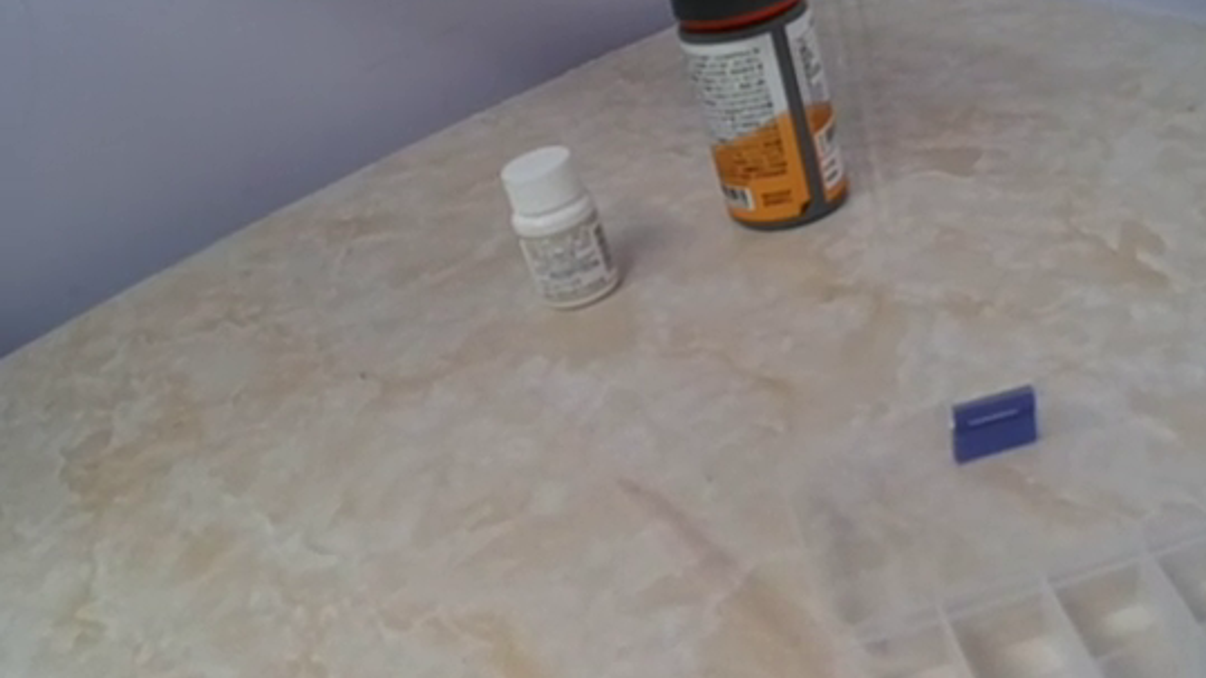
In the real world, the longest dimension of the small white bottle near 553,209 is about 64 mm.
Width-wise, the small white bottle near 553,209 comes in at 33 mm.
